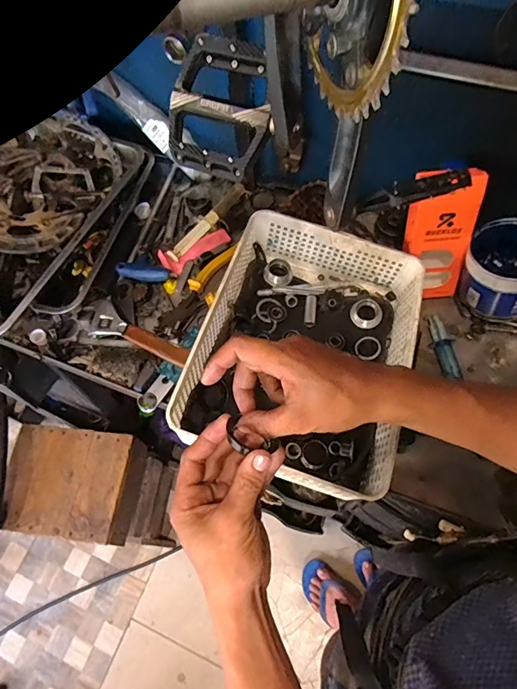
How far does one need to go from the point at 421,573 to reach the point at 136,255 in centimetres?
59.2

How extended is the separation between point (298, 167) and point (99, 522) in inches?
34.03

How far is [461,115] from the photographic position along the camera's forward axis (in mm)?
498

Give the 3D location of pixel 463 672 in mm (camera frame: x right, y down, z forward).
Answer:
(139, 221, 284)

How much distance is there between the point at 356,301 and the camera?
605mm

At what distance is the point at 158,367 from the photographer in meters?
0.587

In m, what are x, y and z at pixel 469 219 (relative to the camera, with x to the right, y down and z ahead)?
(0.268, -0.158, 0.535)

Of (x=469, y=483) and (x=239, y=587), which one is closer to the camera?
(x=239, y=587)

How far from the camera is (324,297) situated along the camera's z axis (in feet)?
1.985

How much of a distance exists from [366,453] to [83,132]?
66.6cm

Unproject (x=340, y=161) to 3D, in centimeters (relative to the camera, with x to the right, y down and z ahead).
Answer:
(6.6, -14.9, 34.3)

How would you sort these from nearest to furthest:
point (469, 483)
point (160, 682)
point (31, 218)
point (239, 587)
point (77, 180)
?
point (239, 587)
point (469, 483)
point (31, 218)
point (77, 180)
point (160, 682)

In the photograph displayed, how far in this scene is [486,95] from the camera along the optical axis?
46.5 centimetres

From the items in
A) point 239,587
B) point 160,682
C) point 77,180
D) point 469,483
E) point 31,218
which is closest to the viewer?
point 239,587

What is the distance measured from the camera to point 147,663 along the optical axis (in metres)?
1.173

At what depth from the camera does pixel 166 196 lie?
29.31 inches

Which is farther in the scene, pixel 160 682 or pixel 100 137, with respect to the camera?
pixel 160 682

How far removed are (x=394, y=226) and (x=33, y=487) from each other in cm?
98.5

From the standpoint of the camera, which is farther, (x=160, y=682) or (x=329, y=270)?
(x=160, y=682)

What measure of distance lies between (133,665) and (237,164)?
1.364 m

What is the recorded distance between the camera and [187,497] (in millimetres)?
355

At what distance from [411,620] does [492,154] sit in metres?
0.539

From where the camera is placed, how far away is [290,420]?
0.344 meters
